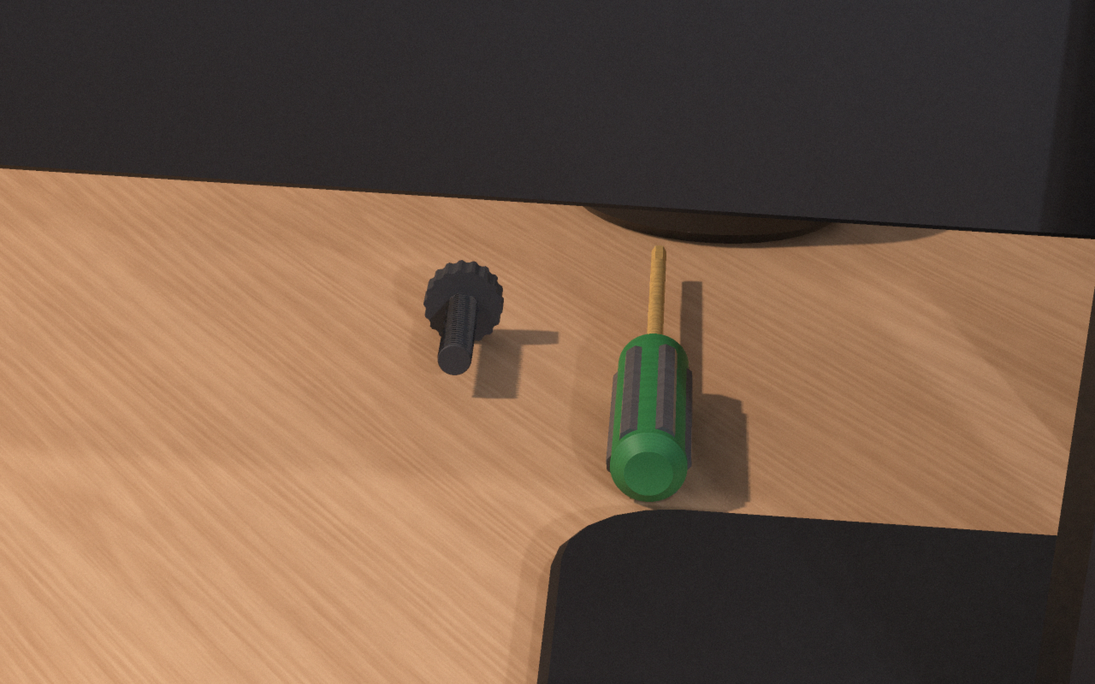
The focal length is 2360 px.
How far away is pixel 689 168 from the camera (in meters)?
0.358

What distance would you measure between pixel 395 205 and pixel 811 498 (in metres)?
0.196

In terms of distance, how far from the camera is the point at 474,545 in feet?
1.580

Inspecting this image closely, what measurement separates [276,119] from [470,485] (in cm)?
16.3

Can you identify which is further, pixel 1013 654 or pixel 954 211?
pixel 1013 654

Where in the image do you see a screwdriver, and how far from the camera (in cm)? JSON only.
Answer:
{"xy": [651, 406], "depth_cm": 50.7}

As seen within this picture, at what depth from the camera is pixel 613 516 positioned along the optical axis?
47.4 centimetres

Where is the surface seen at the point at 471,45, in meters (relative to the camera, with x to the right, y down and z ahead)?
(-0.011, -0.044, 0.352)

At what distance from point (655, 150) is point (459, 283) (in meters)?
0.215

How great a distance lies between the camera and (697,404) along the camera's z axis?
54.9cm

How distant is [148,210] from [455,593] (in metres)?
0.223

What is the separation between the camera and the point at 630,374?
1.716 feet

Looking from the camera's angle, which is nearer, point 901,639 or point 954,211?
point 954,211

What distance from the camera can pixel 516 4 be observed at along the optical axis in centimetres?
34.9

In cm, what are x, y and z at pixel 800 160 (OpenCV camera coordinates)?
(3.8, -2.7, 35.6)

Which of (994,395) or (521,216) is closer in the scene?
(994,395)

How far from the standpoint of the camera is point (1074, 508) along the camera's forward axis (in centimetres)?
36.5

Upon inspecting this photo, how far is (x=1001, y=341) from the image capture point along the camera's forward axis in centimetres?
59.2
